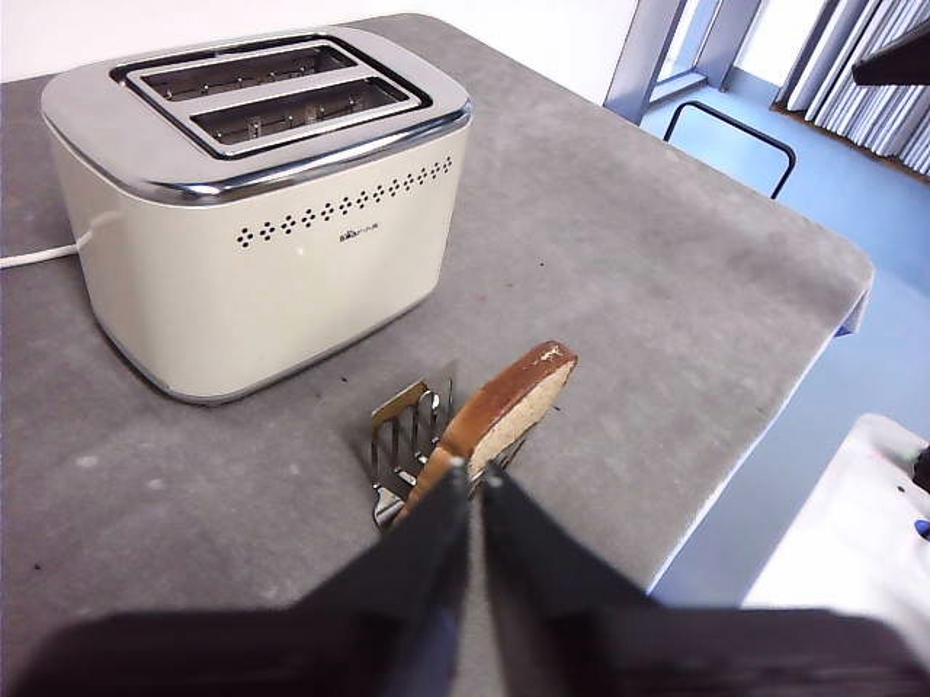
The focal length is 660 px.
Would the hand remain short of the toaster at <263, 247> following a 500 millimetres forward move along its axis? no
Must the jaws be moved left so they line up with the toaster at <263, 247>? yes
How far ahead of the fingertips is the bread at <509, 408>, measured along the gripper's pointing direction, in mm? 183
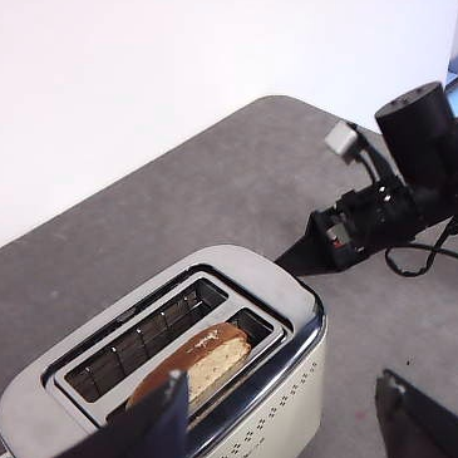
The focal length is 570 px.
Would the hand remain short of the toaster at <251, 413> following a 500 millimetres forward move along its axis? no
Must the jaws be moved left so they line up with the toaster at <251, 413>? yes
